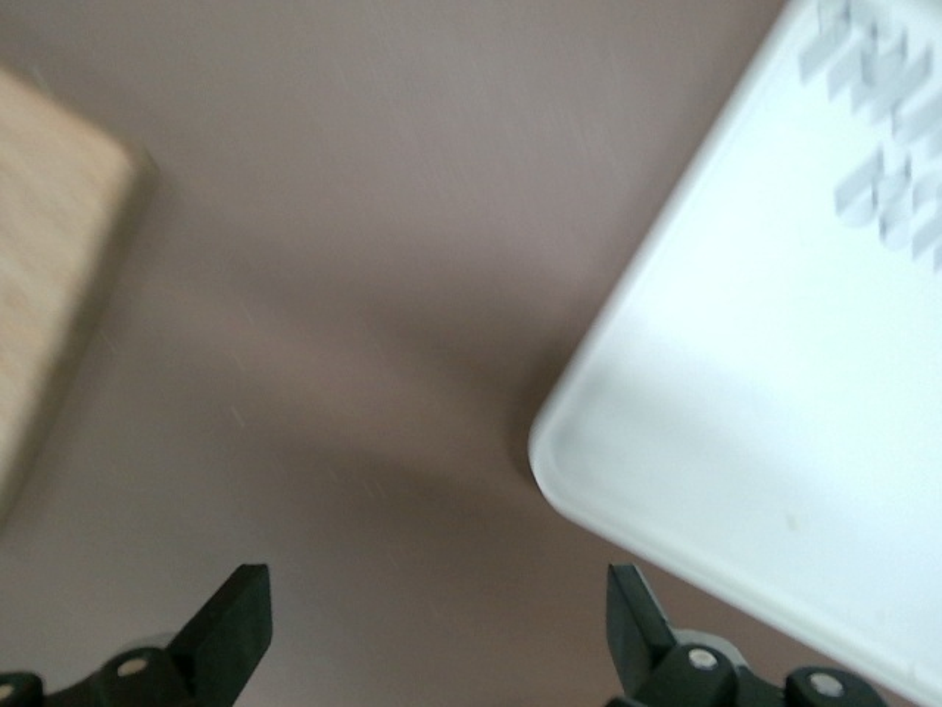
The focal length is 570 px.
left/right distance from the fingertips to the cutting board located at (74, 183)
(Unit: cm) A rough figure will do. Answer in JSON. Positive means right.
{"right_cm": -17}
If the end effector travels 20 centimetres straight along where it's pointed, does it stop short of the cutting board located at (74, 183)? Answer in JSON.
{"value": false}
